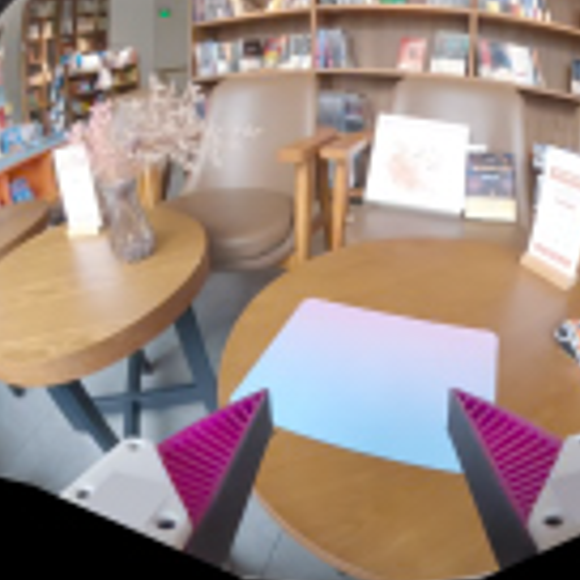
**Give a pixel on a round wooden table, and its distance along the optical axis in meters. It may not be in the frame, in which case answer "none".**
(484, 292), 0.500 metres

**Hey, which is nearer the camera, pixel (509, 488) or pixel (471, 189)?**
Pixel (509, 488).

**Given 1.8 metres, is the display stand at (424, 168) nearer the camera than that? It may not be in the frame, in which case answer "none".**
Yes.

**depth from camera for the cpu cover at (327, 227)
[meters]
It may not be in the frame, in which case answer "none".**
none

**Find the distance between pixel (539, 117) and pixel (445, 381). [meters]**
2.083 metres.

**Check whether the camera can see a pale rectangular mat.**
Yes.

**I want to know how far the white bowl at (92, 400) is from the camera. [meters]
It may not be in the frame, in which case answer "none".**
none

